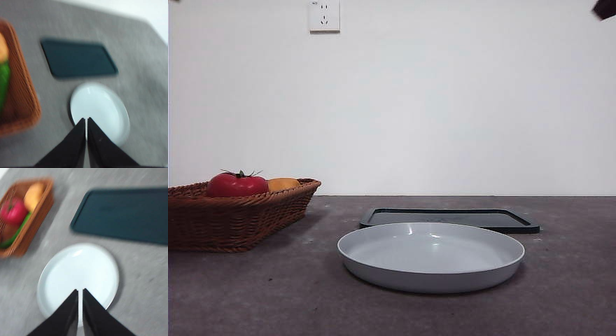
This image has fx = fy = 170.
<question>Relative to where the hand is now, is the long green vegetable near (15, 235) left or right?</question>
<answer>Left.</answer>
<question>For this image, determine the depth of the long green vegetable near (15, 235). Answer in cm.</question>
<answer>About 50.2 centimeters.</answer>
